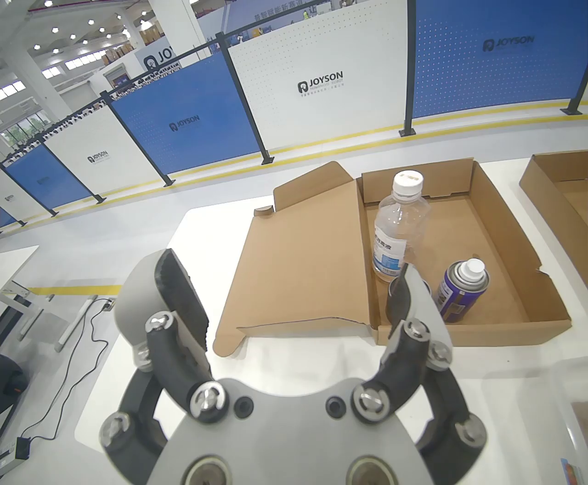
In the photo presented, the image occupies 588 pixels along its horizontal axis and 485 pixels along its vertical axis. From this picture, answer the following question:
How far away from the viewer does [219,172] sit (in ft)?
8.471

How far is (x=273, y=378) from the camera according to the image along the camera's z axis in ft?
1.073

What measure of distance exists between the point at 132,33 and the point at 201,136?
1851 mm

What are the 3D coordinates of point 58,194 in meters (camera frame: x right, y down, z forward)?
(-3.813, -0.953, 3.381)

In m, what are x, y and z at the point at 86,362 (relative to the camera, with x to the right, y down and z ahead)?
(-1.362, 0.745, 1.380)

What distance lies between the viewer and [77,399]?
123.7 centimetres

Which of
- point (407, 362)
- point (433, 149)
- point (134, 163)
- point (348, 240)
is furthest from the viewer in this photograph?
point (134, 163)

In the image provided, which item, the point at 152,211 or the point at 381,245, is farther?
the point at 152,211

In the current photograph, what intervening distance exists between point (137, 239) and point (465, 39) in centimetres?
334.8

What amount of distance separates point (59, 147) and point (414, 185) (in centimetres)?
428.9

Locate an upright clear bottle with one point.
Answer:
(400, 225)

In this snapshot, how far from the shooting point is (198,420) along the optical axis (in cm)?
5.6

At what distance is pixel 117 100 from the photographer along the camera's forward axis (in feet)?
7.119

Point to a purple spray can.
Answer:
(461, 288)

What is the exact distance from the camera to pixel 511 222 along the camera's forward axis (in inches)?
11.96

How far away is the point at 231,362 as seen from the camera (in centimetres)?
35.9

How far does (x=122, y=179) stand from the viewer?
3.046 m

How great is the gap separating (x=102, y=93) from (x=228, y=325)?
3126 mm

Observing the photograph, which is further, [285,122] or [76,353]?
[285,122]
